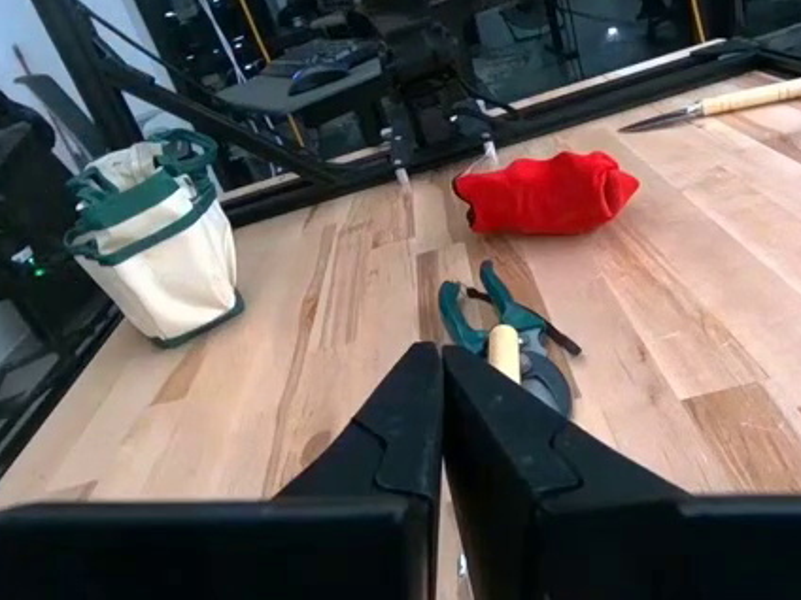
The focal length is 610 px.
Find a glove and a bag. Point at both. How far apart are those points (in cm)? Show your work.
Glove: pixel (560, 195), depth ≈ 46.9 cm
Bag: pixel (148, 240), depth ≈ 48.3 cm
Difference across the image ≈ 32.4 cm
Depth difference = 48.3 - 46.9 = 1.4 cm
Distance = √(difference across the image² + depth difference²) = √(32.4² + 1.4²) = 32.4 cm
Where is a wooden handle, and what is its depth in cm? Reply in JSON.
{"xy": [790, 89], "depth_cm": 57.5}
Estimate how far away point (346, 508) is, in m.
0.034
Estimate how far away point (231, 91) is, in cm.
156.0
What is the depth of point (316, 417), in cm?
38.5
